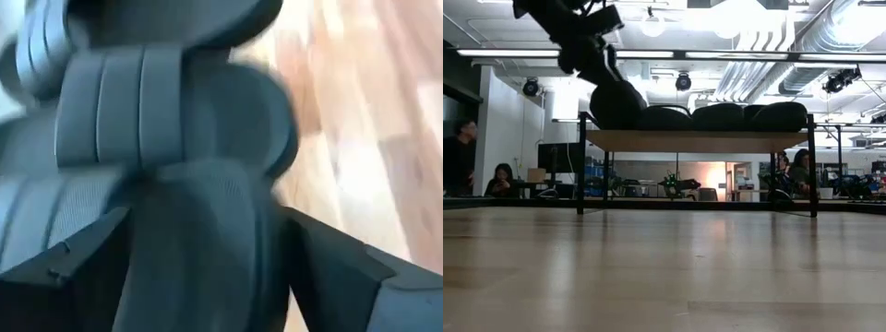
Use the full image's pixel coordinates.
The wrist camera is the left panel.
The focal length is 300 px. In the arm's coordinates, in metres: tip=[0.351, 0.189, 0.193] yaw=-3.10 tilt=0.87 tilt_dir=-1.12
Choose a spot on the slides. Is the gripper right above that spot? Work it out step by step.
Slides: at (162, 120)
Going straight down, the gripper lands at: (290, 270)
Gap right in the image ≈ -0.028 m
Gap up in the image ≈ 0.057 m
Image right, in the arm's axes = (cos(yaw), sin(yaw)) = (cos(-3.10), sin(-3.10)) = (-0.999, -0.042)
Image up, in the arm's axes = (-sin(yaw), cos(yaw)) = (0.042, -0.999)
Move = gap right * image right + gap up * image up = -0.028 * (-0.999, -0.042) + 0.057 * (0.042, -0.999) = (0.030, -0.056) m
Target = tip + move = (0.351, 0.189) + (0.030, -0.056) = (0.381, 0.133) m
Length of the move = sqrt(0.030^2 + (-0.056)^2) = 0.064 m
Lined up (within 0.02 m)? 0.064 >= 0.02, so no
